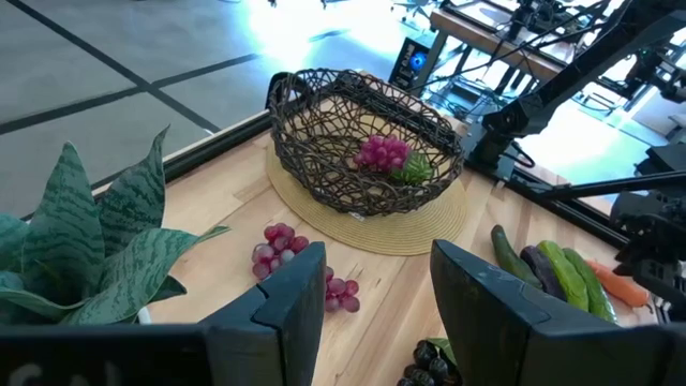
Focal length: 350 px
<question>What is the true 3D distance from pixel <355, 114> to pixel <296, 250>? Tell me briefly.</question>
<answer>approx 40.6 cm</answer>
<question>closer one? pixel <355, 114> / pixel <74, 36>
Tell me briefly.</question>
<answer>Pixel <355, 114> is closest.</answer>
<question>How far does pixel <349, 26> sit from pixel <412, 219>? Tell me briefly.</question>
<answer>roughly 389.8 cm</answer>
